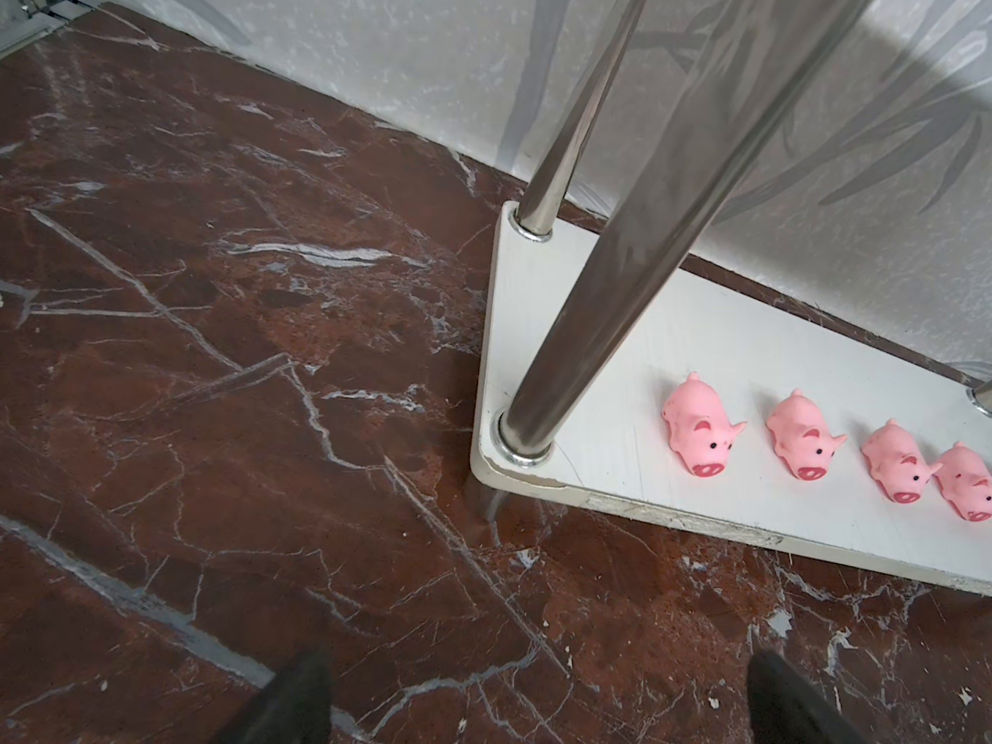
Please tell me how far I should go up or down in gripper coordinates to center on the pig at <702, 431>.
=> down by 37 mm
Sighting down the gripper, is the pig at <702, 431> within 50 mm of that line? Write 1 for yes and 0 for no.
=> 0
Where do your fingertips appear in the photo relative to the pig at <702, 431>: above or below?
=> below
